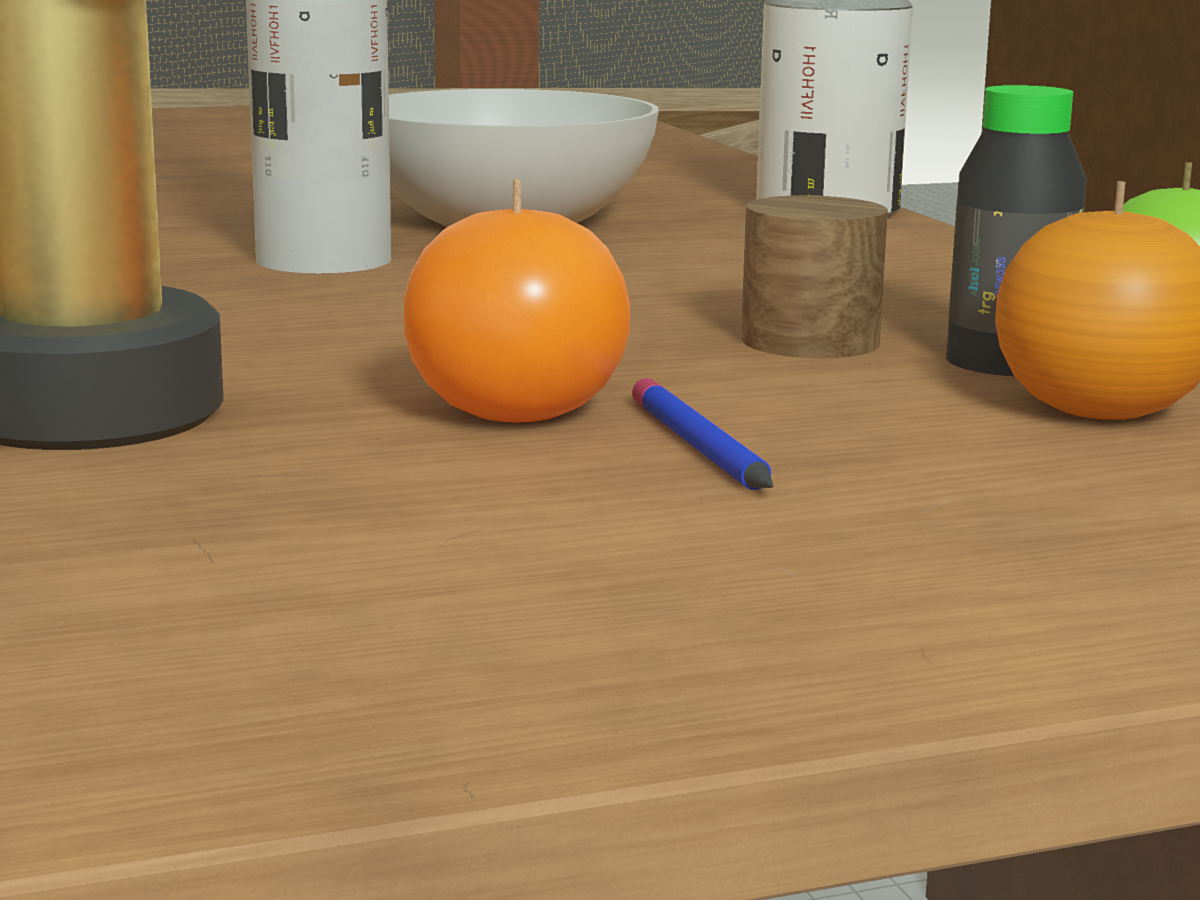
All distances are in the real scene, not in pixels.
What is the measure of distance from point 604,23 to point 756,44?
0.749m

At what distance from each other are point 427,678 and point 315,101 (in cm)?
44.2

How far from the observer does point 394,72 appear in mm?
4366

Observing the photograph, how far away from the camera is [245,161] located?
1131 millimetres

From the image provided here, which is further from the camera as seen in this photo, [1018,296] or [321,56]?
[321,56]

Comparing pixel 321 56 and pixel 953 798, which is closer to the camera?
pixel 953 798

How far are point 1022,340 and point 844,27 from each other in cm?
36.1

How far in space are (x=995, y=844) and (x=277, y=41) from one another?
0.521 m

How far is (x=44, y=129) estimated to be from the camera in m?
0.565

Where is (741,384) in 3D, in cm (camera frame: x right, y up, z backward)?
(4.9, 2.3, -66.4)

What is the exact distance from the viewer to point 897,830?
0.396 meters

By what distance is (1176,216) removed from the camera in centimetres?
70.3

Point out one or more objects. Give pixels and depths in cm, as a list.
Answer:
- can [834,99]: 94.0 cm
- bowl [495,155]: 87.2 cm

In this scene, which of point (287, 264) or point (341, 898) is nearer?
point (341, 898)

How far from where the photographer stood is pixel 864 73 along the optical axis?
93.7 cm

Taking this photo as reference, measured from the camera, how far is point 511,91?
1.004 m

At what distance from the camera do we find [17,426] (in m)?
0.574

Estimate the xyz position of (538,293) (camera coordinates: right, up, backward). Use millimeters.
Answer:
(-19, 47, -578)
